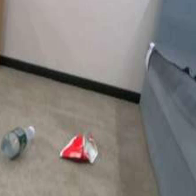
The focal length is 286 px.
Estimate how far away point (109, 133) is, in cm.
122.7
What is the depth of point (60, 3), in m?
1.609
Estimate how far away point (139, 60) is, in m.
1.620
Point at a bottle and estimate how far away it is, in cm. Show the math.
Location: (15, 141)
Edges: (9, 131), (25, 148)
Span in the image = √((25 - 9)² + (148 - 131)²) = 23 px
Real span ≈ 6.7 cm
Distance from the camera = focal length × real span / span in the image = 286 × 6.7 / 23 = 83.3 cm
